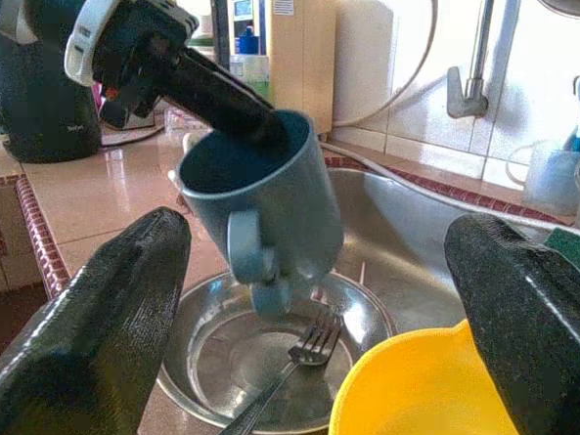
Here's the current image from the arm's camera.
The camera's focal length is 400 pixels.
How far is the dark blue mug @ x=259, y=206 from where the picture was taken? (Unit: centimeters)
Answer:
18.5 centimeters.
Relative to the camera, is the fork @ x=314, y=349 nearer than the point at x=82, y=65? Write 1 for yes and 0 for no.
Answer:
0
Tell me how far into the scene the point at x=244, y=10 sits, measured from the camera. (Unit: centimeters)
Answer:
65.1 centimeters.
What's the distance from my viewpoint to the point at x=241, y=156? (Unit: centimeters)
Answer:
24.6 centimeters.
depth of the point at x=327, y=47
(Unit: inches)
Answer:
27.2 inches.
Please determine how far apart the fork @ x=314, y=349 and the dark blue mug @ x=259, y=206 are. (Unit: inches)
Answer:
4.6 inches.
